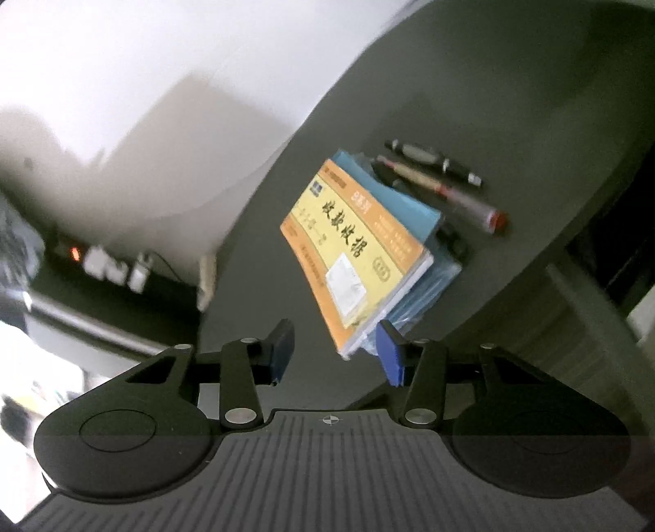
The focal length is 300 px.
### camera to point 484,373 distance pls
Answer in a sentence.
The distance between the lens and point 484,373 is 71 millimeters.

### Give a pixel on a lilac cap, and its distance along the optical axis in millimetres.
I don't see the lilac cap anywhere in the frame.

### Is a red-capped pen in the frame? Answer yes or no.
Yes

